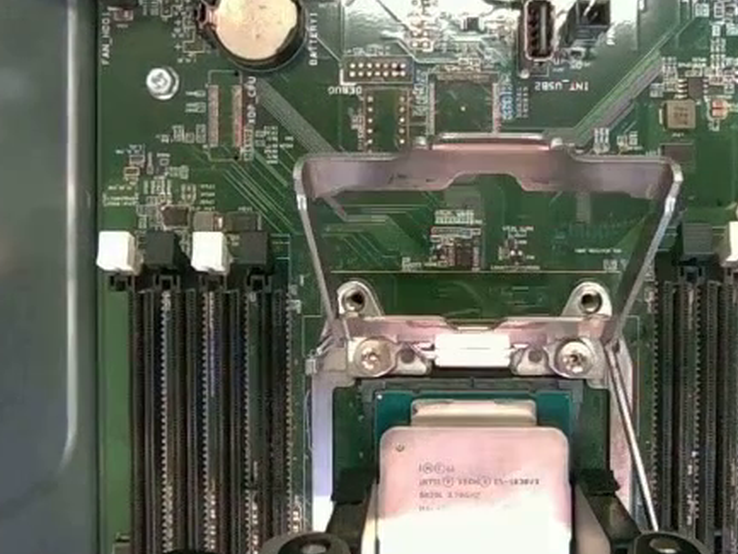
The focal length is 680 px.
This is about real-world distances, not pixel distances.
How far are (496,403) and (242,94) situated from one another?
0.094 metres

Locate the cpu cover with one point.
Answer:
(483, 166)

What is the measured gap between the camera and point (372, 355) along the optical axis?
15.9 centimetres

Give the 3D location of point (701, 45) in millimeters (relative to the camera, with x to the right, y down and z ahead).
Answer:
(79, -55, 150)

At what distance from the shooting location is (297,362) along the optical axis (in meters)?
0.165

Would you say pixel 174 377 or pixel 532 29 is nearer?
pixel 532 29

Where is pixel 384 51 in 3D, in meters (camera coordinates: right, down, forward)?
(0.004, -0.054, 0.159)

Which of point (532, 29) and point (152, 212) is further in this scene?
point (152, 212)

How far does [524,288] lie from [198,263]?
74 mm

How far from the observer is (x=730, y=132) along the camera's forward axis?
151 mm

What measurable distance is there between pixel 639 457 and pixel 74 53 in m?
0.163

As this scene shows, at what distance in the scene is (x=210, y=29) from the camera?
157 millimetres

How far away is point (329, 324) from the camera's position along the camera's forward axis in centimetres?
16.0

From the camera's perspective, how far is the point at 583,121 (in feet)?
0.507

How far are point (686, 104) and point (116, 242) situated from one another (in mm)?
132

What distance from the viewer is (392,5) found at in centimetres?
15.8

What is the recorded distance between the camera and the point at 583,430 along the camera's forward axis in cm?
15.7
